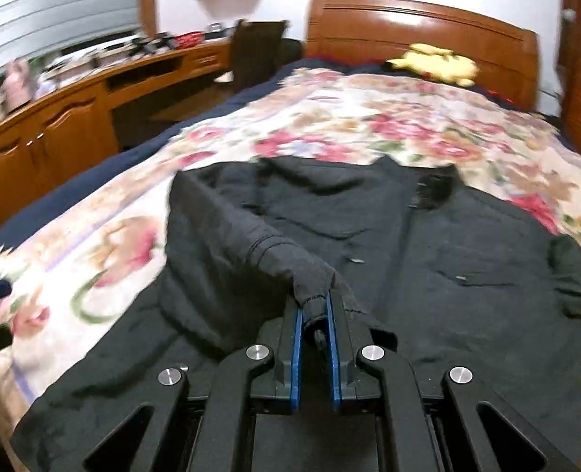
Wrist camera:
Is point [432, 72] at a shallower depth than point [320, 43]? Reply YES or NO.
YES
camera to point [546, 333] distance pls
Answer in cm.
about 13.9 cm
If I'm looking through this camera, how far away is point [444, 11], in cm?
about 106.0 cm
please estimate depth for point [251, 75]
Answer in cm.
about 121.6 cm
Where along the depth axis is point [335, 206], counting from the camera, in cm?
about 24.5 cm
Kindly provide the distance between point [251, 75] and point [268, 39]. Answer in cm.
about 22.5 cm
